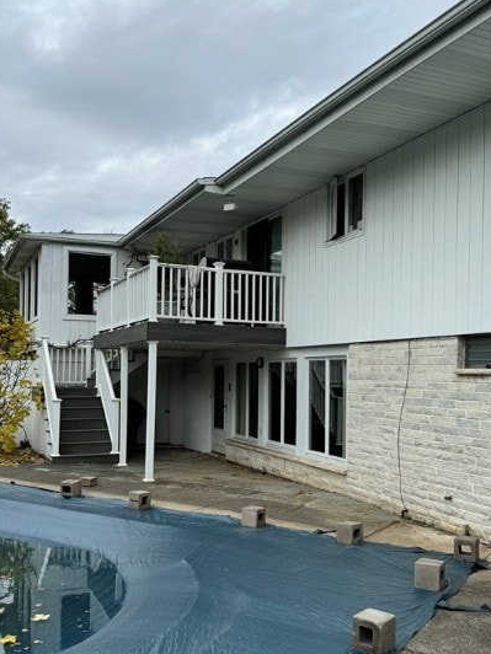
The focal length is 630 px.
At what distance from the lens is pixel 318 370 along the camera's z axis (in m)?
10.7

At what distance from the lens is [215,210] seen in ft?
41.4

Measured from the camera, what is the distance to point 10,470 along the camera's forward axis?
11273mm

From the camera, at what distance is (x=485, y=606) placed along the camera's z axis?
467cm

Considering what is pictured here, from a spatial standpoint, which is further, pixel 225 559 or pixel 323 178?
pixel 323 178

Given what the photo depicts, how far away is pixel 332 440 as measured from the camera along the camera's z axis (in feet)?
33.2

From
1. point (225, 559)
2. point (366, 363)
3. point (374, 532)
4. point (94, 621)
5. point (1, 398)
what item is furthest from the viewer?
point (1, 398)

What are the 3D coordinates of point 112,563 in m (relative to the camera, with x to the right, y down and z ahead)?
(-1.33, 2.38, 6.32)

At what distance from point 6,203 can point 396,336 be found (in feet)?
82.7

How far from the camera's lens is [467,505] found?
703 cm

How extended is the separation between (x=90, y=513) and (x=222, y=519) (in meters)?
1.69

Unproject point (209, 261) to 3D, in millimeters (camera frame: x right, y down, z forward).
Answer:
(-758, -1415, 13834)

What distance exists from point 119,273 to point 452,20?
1252 cm

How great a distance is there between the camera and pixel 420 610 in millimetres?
4618

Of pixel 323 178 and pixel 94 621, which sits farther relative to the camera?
pixel 323 178

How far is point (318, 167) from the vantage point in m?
9.74

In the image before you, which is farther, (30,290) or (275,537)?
(30,290)

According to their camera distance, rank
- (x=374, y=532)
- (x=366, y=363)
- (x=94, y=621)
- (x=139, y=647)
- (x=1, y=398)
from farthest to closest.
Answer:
(x=1, y=398) → (x=366, y=363) → (x=374, y=532) → (x=94, y=621) → (x=139, y=647)

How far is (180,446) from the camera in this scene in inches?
633

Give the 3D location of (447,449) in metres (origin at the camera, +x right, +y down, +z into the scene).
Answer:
(2.44, 1.48, 7.42)

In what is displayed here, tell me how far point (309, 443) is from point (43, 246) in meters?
9.32

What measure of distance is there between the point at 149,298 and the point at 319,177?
3424 millimetres

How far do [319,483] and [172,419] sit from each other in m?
7.16
